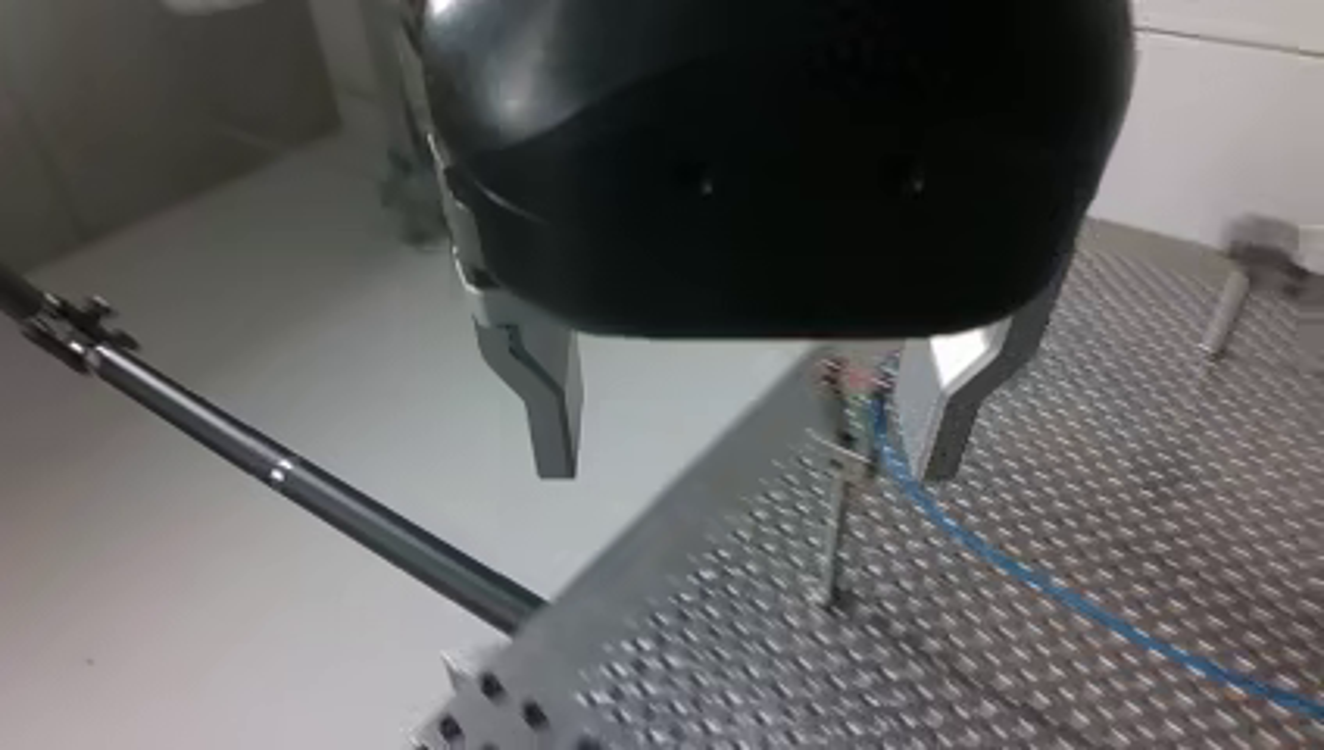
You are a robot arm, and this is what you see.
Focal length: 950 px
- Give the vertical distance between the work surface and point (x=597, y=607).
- roughly 0.0 cm
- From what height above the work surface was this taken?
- roughly 43.9 cm
